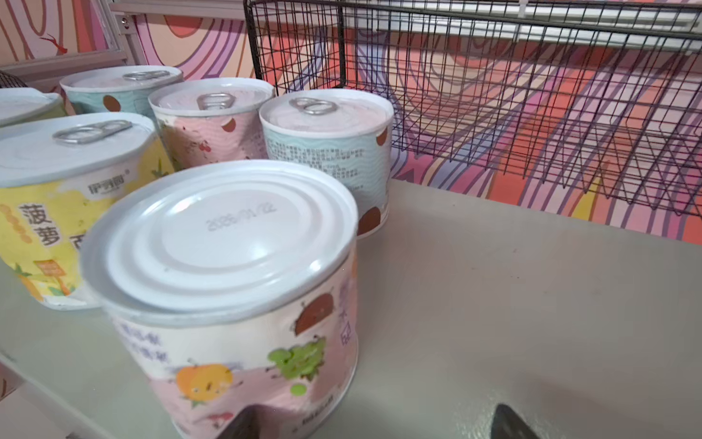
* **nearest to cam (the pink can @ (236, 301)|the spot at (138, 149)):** The pink can @ (236, 301).
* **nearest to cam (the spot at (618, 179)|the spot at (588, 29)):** The spot at (588, 29).
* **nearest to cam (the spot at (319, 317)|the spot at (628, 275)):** The spot at (319, 317).
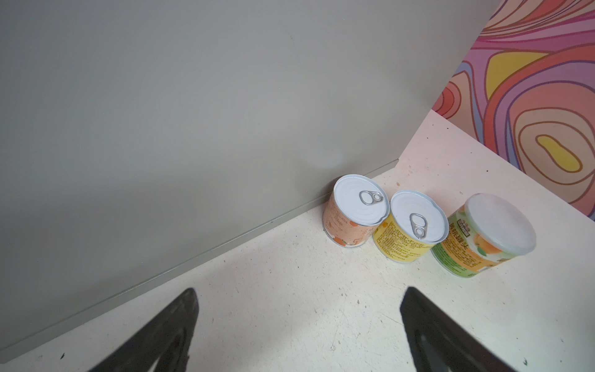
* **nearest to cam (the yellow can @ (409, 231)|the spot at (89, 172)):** The spot at (89, 172).
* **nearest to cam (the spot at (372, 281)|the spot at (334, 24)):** The spot at (334, 24).
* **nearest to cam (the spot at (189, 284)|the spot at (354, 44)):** The spot at (354, 44).
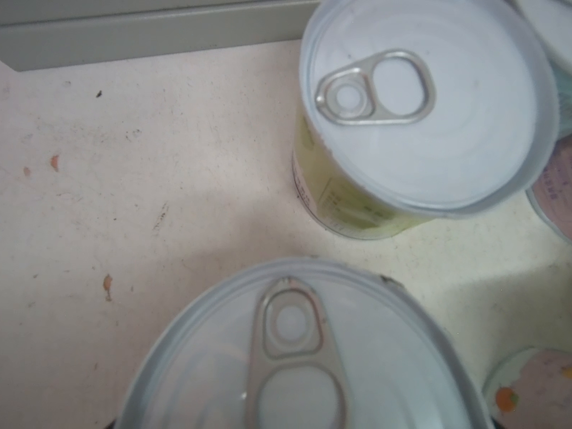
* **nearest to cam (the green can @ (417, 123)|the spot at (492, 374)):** The green can @ (417, 123).
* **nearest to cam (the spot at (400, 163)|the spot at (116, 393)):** The spot at (400, 163).
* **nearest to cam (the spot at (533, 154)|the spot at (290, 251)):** The spot at (533, 154).
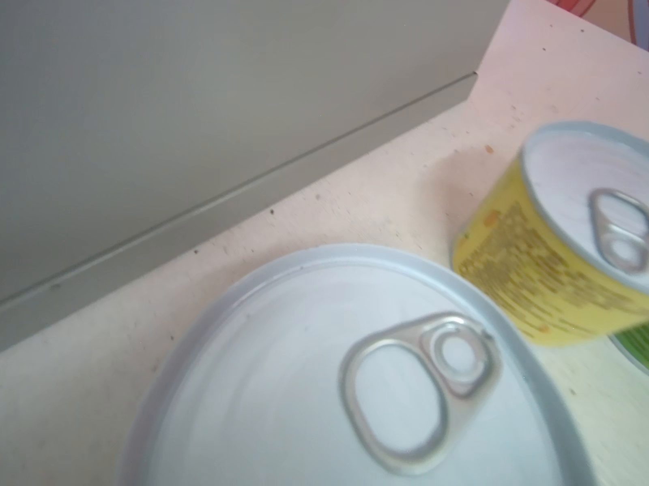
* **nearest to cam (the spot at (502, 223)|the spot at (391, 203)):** The spot at (502, 223).
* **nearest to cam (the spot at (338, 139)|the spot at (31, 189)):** The spot at (31, 189).
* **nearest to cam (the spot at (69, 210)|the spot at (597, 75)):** The spot at (69, 210).
